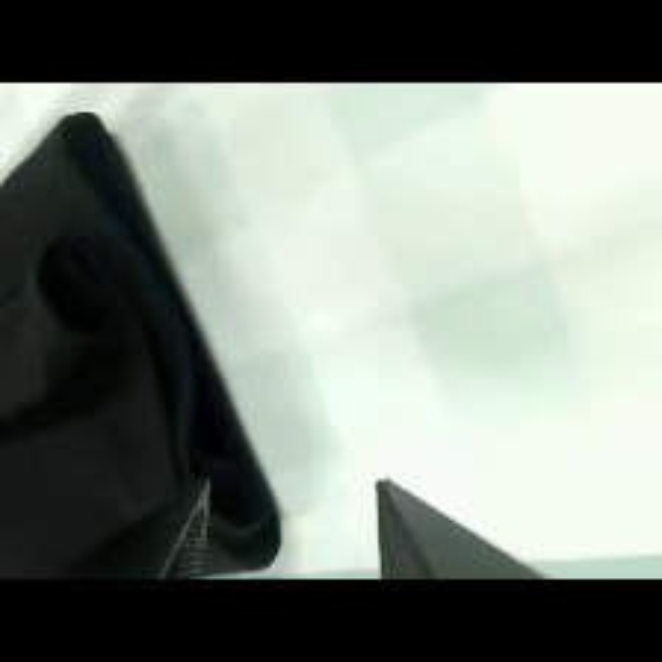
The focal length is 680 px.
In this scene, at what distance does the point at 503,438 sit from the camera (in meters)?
0.199

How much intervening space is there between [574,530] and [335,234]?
0.112 meters

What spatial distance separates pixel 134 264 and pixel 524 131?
0.483 feet

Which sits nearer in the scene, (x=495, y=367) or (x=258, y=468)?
(x=495, y=367)

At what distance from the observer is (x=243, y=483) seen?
0.872 feet

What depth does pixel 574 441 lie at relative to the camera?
0.187m

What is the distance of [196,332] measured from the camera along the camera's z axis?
0.843 feet

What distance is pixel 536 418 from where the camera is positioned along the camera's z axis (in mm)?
191

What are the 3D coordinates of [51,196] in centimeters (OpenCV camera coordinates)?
(-9.3, -6.8, 26.9)

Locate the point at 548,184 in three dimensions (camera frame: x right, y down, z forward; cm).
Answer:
(6.4, -4.5, 16.6)

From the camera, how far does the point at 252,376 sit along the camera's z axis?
25.0 centimetres

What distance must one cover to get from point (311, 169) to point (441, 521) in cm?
10.9

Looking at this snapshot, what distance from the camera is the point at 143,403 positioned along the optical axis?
0.904ft

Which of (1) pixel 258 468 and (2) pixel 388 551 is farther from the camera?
(1) pixel 258 468

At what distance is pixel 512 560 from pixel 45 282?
216 mm

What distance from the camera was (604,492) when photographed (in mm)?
188

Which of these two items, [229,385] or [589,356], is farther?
[229,385]

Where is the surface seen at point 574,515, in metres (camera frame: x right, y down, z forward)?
(0.083, 0.043, 0.196)

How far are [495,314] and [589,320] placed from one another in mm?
24

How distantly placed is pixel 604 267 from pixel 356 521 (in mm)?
125

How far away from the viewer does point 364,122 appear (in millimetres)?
188
